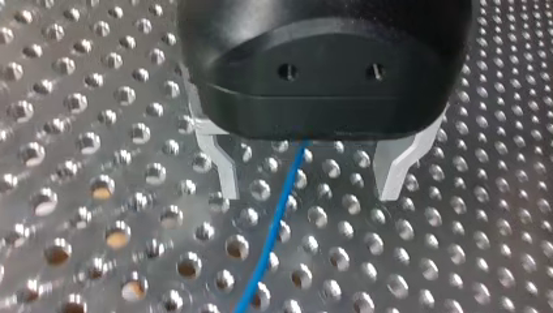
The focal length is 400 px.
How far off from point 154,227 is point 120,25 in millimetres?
107

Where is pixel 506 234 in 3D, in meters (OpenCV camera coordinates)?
(0.120, 0.035, 0.211)

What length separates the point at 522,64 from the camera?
0.303 meters

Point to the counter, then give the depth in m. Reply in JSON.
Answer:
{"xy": [98, 131], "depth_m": 0.164}

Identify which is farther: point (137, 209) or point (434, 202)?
point (434, 202)

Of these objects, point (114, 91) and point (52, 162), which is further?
point (114, 91)

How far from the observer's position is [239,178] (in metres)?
0.175

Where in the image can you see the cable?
[281,209]

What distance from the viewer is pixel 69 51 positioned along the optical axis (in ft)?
0.586

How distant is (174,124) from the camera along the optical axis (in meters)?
0.178

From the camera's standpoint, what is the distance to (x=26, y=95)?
16.2 cm

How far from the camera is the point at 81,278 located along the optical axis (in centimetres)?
13.6

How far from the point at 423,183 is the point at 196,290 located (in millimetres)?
129

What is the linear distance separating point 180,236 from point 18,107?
0.272ft

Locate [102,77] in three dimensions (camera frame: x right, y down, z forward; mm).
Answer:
(-80, -41, 178)

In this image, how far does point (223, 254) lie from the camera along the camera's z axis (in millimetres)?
156

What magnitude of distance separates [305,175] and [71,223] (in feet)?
0.326

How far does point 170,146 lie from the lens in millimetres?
172

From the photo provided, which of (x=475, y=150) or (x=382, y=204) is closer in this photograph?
(x=382, y=204)
